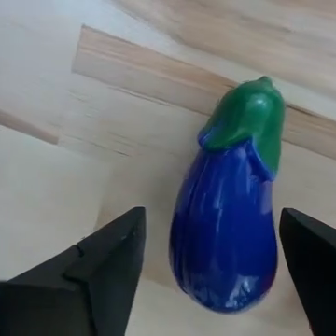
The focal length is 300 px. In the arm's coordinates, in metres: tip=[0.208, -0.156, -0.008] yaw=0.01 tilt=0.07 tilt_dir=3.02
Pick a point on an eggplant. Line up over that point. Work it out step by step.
Eggplant: pixel (229, 216)
Going straight down, the gripper lands at: (219, 223)
Offset right in the image ≈ 0.002 m
Offset up in the image ≈ 0.014 m
Image right, in the arm's axes = (cos(yaw), sin(yaw)) = (cos(0.01), sin(0.01)) = (1.000, 0.010)
Image up, in the arm's axes = (-sin(yaw), cos(yaw)) = (-0.010, 1.000)
Move = offset right * image right + offset up * image up = 0.002 * (1.000, 0.010) + 0.014 * (-0.010, 1.000) = (0.002, 0.014) m
Target = tip + move = (0.208, -0.156) + (0.002, 0.014) = (0.210, -0.142) m
Distance to move = sqrt(0.002^2 + 0.014^2) = 0.014 m
Lined up before the move (within 0.02 m)? 0.014 < 0.02, so yes
